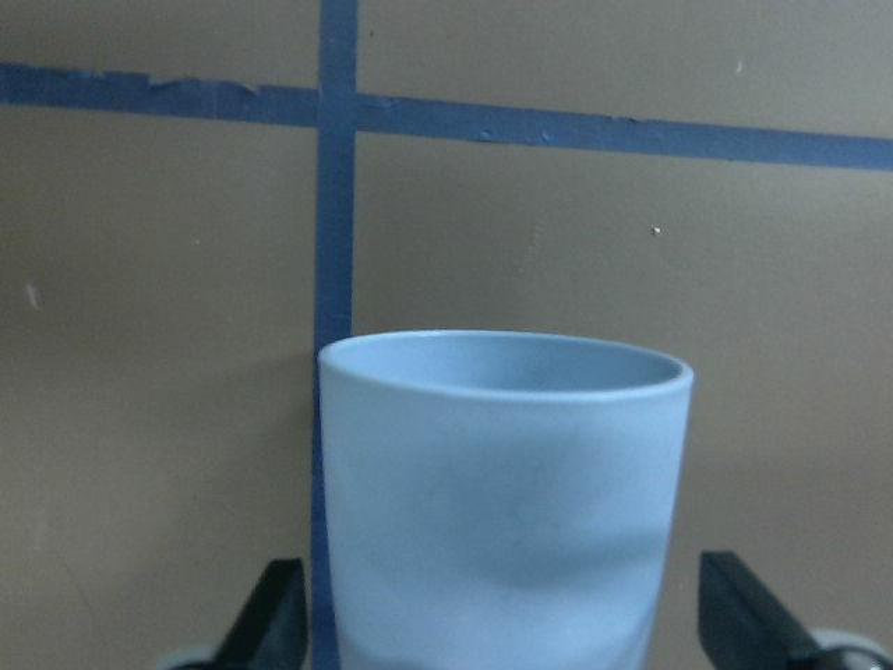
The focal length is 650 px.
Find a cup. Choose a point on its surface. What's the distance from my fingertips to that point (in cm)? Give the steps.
Where the fingertips would meet: at (497, 570), depth ≈ 16.0 cm
Cup: at (500, 466), depth ≈ 14.2 cm
Forward = object depth − fingertip depth = 14.2 − 16.0 = -1.8 cm
Right of the fingertips ≈ -0.1 cm
Down from the fingertips ≈ -2.9 cm
Total distance = √(forward² + right² + down²) = √((-1.8)² + (-0.1)² + (-2.9)²) = 3.4 cm
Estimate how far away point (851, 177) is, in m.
0.20
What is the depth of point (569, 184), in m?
0.18
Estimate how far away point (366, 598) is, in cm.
15.6
